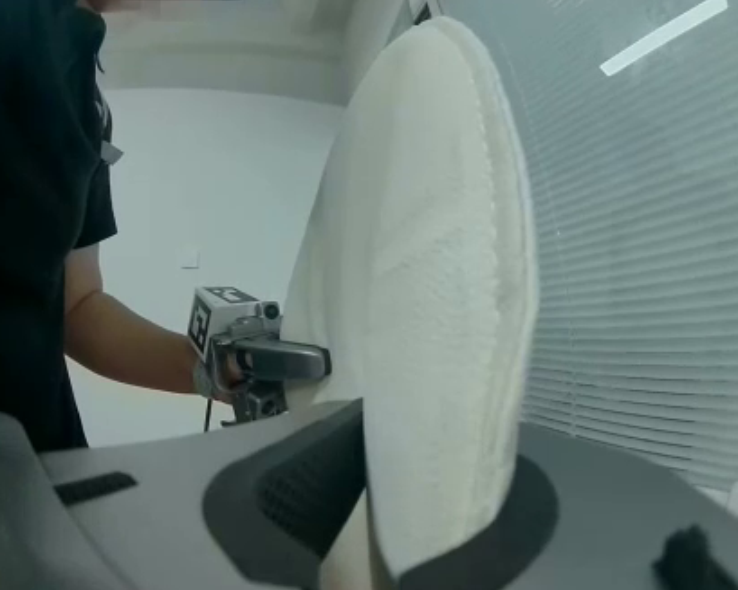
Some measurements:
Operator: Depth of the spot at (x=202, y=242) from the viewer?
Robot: ~1.26 m.
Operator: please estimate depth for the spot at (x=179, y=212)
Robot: ~1.22 m.
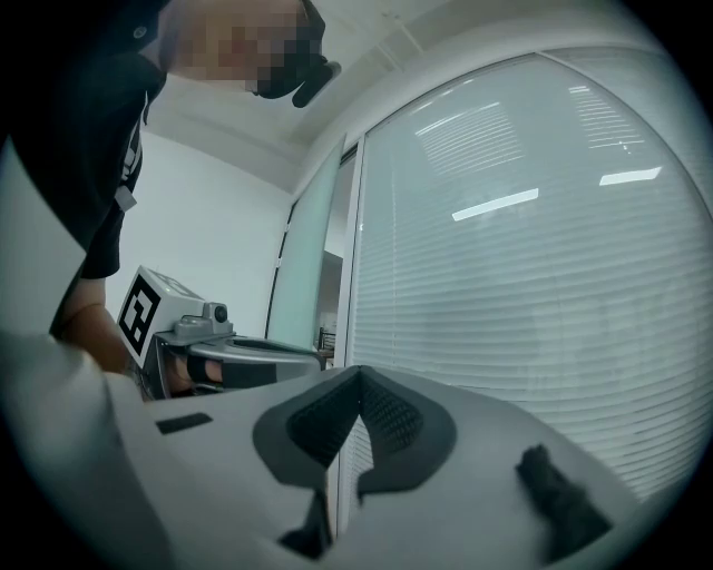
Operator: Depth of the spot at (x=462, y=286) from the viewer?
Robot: ~0.34 m.
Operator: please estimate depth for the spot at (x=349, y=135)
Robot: ~0.97 m.
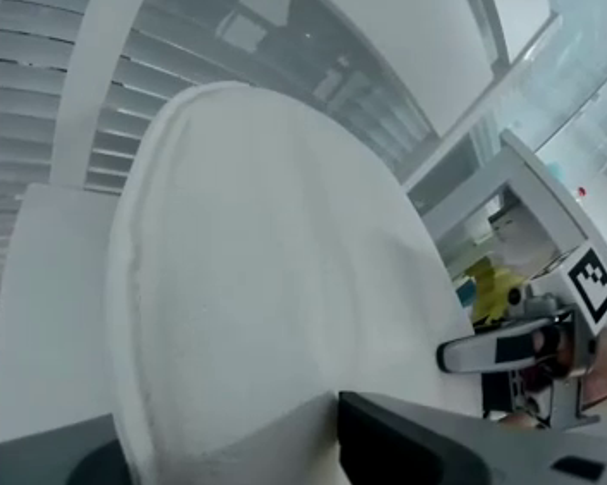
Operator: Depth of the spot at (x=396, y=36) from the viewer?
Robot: ~0.17 m.
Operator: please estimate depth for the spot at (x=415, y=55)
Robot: ~0.19 m.
